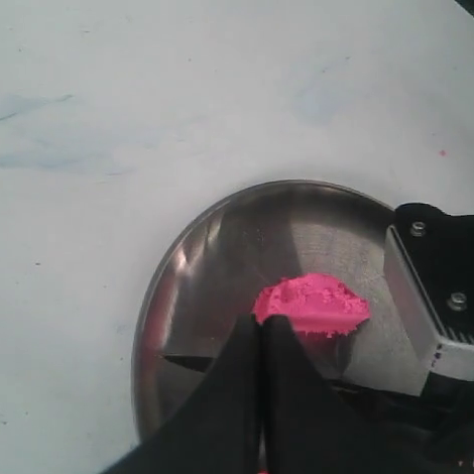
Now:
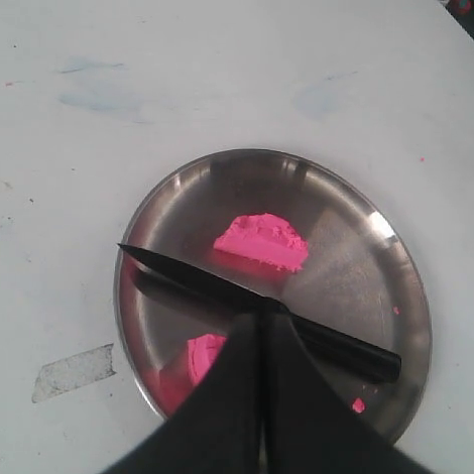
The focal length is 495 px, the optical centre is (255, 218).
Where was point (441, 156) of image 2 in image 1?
[461, 146]
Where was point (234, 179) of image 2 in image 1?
[250, 228]
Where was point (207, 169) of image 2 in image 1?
[217, 227]
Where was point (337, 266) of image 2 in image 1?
[394, 315]
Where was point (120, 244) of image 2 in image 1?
[131, 365]
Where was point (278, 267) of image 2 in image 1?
[329, 334]
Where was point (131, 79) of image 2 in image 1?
[87, 115]
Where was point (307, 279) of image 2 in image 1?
[371, 344]
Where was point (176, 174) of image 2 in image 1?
[180, 243]
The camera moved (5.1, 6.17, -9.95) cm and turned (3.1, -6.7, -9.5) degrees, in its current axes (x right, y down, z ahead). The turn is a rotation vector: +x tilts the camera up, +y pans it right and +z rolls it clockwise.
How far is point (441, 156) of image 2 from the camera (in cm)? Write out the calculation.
Match in image 1: (461, 146)
Lens distortion: small
Corrected for the turn = (461, 146) rotated by (-3.1, 6.7, 9.5) degrees = (539, 211)
Disparity in x = 539 - 441 = 98 px
Pixels from centre = 539 - 255 = 284 px
Depth = (focal length · move right - pixels from centre · move ahead) / disparity = (495 · 5.1 - 284 · (-9.95)) / 98 = (2524.5 - (-2825.8)) / 98 = 5350.3 / 98 = 54.6 cm
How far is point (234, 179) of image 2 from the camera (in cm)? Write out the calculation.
Match in image 1: (250, 228)
Lens distortion: small
Corrected for the turn = (250, 228) rotated by (-3.1, 6.7, 9.5) degrees = (304, 259)
Disparity in y = 259 - 179 = 80 px
Pixels from centre = 259 - 218 = 41 px
Depth = (focal length · move down - pixels from centre · move ahead) / disparity = (495 · 6.17 - 41 · (-9.95)) / 80 = (3054.15 - (-407.95)) / 80 = 3462.1 / 80 = 43.3 cm
